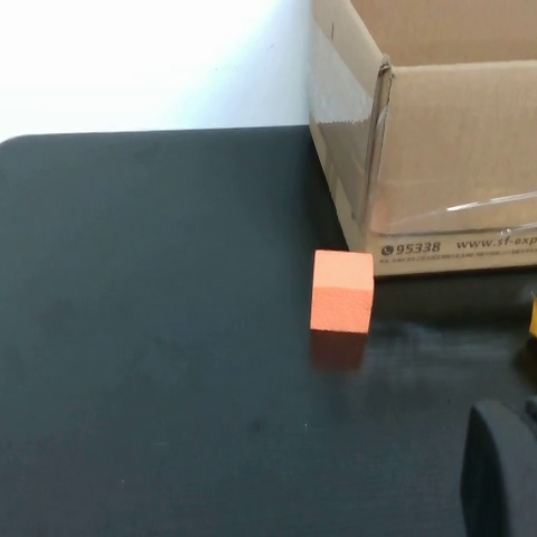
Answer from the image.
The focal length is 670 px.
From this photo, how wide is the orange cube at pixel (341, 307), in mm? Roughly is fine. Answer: 36 mm.
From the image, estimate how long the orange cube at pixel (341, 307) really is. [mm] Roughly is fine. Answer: 72 mm.
